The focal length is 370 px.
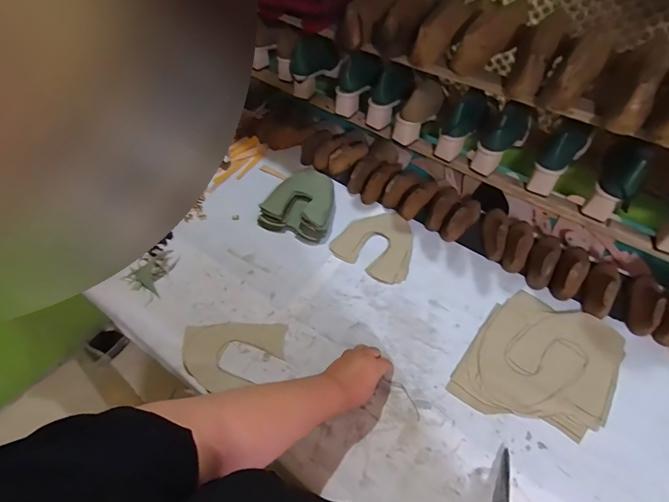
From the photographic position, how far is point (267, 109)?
116.0 cm

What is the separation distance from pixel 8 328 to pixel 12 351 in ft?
0.493

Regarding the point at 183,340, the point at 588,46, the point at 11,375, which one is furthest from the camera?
the point at 11,375

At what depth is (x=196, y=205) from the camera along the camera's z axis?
0.922 meters

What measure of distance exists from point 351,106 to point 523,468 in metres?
0.825

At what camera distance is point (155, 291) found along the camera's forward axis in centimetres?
79.2

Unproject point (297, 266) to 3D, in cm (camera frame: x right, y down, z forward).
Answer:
(-8.3, 3.5, 80.9)

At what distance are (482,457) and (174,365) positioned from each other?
0.560 meters

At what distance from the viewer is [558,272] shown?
0.731 m

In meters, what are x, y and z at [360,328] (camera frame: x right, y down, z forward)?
(0.050, 0.152, 0.716)

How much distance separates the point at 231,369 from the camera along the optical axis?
0.685 metres

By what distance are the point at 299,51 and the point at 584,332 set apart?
85.6 cm

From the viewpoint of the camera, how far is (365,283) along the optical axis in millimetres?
772

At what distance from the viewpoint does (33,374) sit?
1.458 meters

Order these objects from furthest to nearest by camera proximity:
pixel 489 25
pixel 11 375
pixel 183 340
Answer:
pixel 11 375 → pixel 183 340 → pixel 489 25

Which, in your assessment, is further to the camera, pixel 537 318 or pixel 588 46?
pixel 537 318

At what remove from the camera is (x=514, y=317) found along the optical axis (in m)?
0.707

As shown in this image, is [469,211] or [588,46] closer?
[588,46]

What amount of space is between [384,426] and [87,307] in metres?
1.333

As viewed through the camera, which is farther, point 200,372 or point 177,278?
point 177,278

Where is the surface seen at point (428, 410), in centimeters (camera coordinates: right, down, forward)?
(15.9, 27.1, 62.2)

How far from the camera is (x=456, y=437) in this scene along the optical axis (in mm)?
596

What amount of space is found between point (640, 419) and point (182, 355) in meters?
0.799
